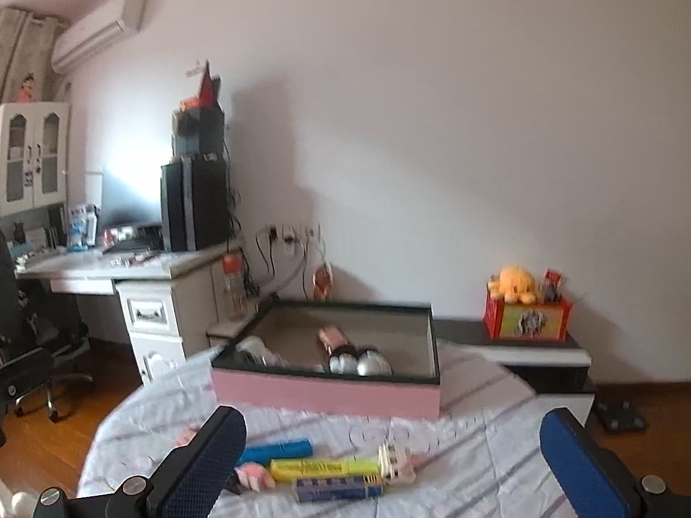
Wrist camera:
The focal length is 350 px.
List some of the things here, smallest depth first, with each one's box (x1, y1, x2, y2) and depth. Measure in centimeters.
- pink toy: [236, 463, 275, 492], 27.2 cm
- yellow box: [269, 458, 380, 483], 29.2 cm
- white toy: [378, 440, 415, 484], 29.6 cm
- blue tube: [236, 439, 313, 467], 30.4 cm
- white toy: [357, 349, 392, 376], 39.7 cm
- white toy: [329, 354, 358, 374], 40.0 cm
- white toy: [235, 336, 288, 366], 43.9 cm
- pink storage box: [212, 300, 440, 419], 59.8 cm
- black computer tower: [161, 156, 231, 252], 113.1 cm
- orange octopus plush: [488, 266, 537, 305], 126.0 cm
- red box: [484, 292, 573, 341], 129.4 cm
- computer monitor: [97, 163, 162, 241], 129.7 cm

